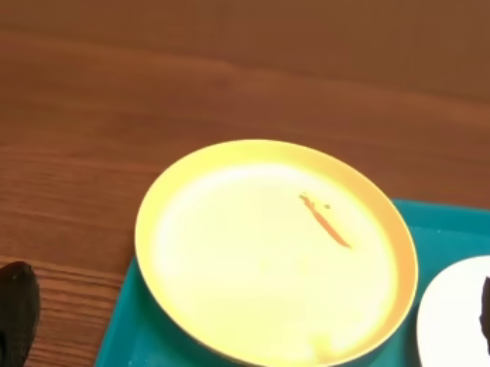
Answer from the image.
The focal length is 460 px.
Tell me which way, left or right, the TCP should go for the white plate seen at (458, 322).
That's right.
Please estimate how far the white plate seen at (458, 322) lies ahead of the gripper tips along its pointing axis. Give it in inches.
Roughly 5.1 inches.
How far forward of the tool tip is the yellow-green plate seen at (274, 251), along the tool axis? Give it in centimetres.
About 17.1 centimetres, forward only.
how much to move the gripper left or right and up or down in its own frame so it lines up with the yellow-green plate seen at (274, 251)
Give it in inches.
It's 0.4 inches right and 5.6 inches down in the gripper's frame.
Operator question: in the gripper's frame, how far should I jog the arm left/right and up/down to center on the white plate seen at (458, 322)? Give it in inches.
The sideways and vertical offset from the gripper's axis to the white plate seen at (458, 322) is 4.8 inches right and 6.4 inches down.
